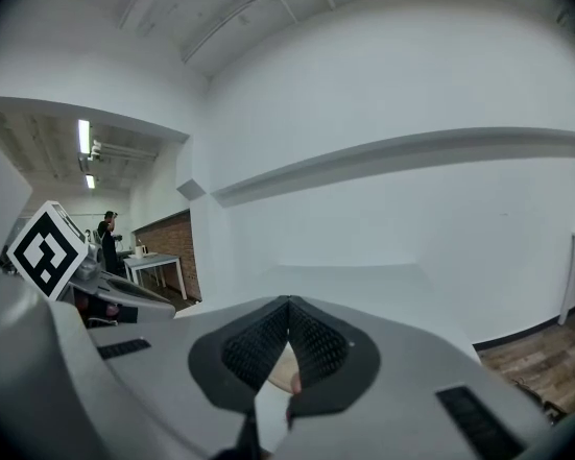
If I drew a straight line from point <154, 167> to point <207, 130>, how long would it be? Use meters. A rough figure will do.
2.3
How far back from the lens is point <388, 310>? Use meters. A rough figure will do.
0.5
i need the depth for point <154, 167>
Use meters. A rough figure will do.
2.7
